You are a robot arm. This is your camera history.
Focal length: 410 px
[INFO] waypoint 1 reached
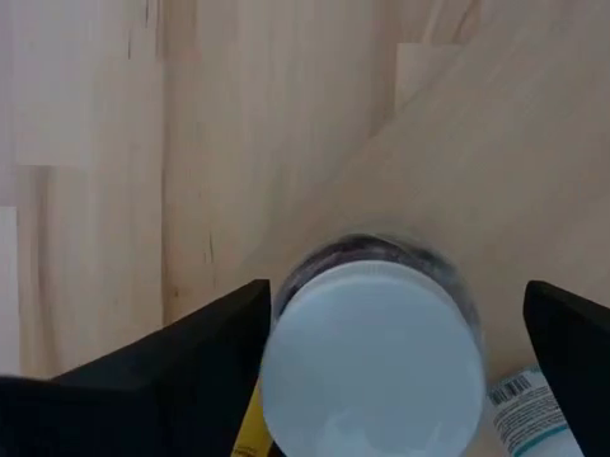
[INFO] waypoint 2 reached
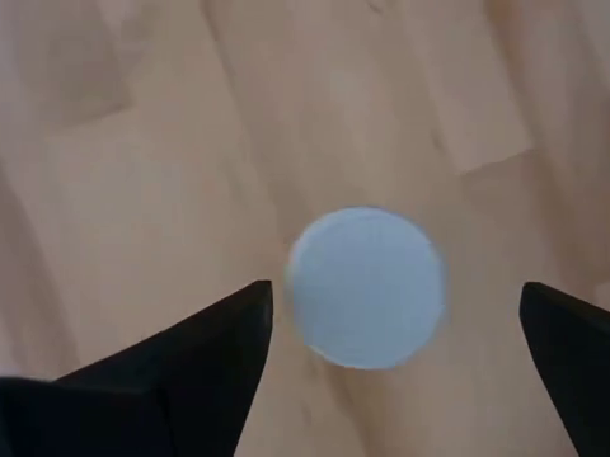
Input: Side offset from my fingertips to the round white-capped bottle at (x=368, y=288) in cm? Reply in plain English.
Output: Seen from the wrist camera, the round white-capped bottle at (x=368, y=288) is offset from the fingertips by 1.0 centimeters left.
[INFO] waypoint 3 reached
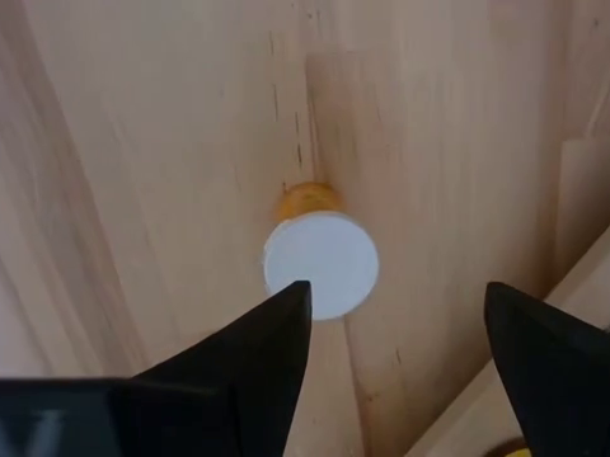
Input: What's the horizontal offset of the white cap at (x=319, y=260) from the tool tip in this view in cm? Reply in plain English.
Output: The arm's lateral step to align the jaws with the white cap at (x=319, y=260) is 2.9 centimeters left.
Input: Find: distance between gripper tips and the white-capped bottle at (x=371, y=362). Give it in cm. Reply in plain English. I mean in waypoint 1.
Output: The gap from the gripper tips to the white-capped bottle at (x=371, y=362) is around 2.7 centimeters.
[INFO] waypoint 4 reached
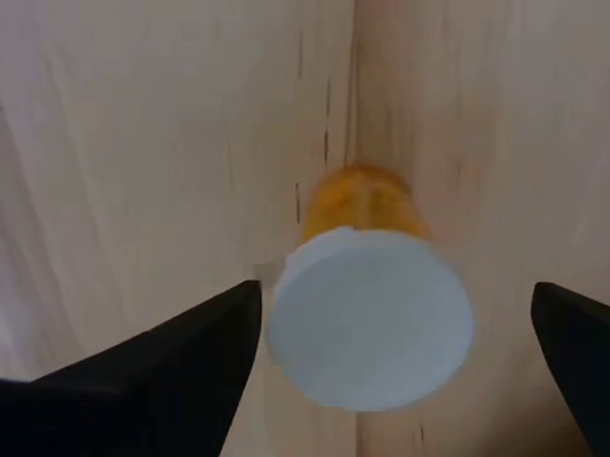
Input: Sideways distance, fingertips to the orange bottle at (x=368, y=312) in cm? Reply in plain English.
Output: The left/right displacement of the orange bottle at (x=368, y=312) relative to the tool tip is 1.0 centimeters left.
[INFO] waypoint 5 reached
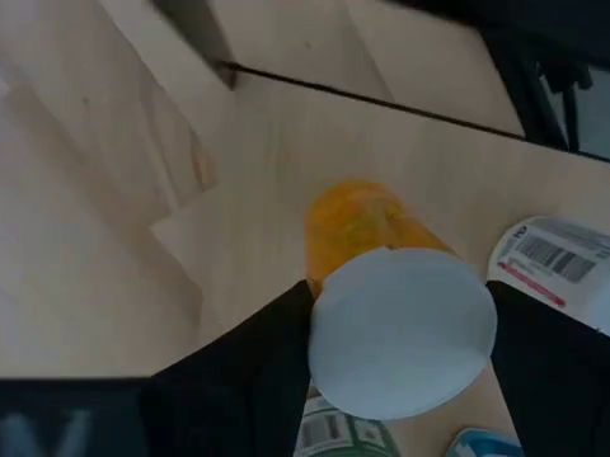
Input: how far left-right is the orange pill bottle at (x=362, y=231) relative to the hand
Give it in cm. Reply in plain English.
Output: To line the gripper up with the orange pill bottle at (x=362, y=231), it needs to move 1.1 centimeters left.
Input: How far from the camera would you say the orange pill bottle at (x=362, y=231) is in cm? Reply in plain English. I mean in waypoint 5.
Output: The orange pill bottle at (x=362, y=231) lies at roughly 10.8 centimeters from the camera.
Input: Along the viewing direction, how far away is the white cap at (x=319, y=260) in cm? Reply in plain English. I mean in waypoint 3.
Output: Seen from the camera, the white cap at (x=319, y=260) lies at a depth of 15.8 centimeters.
